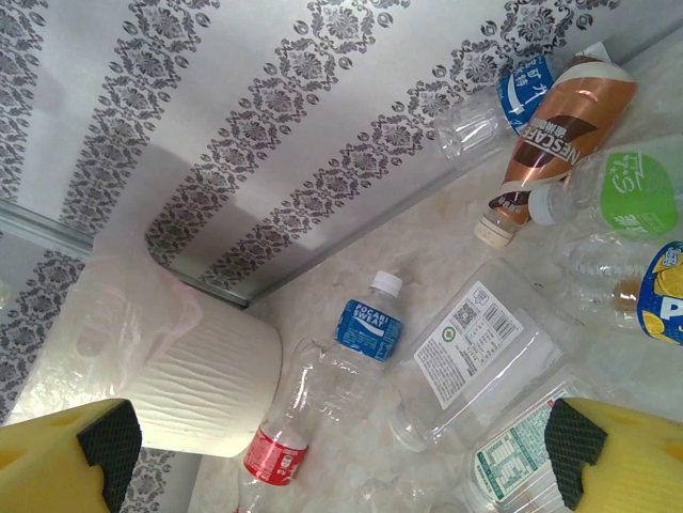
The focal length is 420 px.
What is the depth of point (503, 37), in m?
0.39
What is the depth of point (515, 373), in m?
0.28
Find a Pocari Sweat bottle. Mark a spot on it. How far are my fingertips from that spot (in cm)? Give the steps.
Where the fingertips would meet: pixel (344, 419), depth ≈ 9.3 cm
Pocari Sweat bottle: pixel (368, 328), depth ≈ 42.3 cm
Forward = object depth - fingertip depth = 42.3 - 9.3 = 33.0 cm
Right of the fingertips ≈ 2.6 cm
Down from the fingertips ≈ 3.3 cm
Distance = sqrt(forward^2 + right^2 + down^2) = sqrt(33.0^2 + 2.6^2 + 3.3^2) = 33.3 cm
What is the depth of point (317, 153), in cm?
54.3
